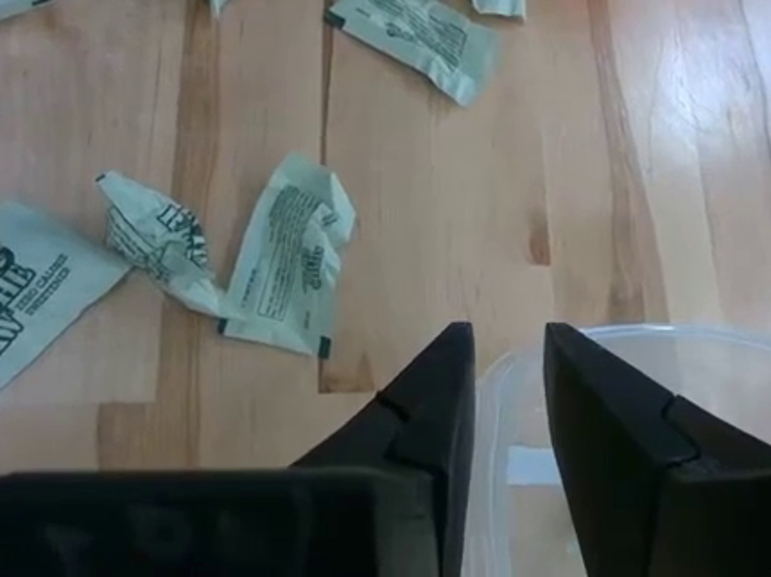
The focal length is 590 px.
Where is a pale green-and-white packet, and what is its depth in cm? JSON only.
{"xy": [284, 282], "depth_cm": 17.3}
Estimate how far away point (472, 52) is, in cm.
22.4
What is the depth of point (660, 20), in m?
0.284
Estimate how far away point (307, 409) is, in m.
0.172
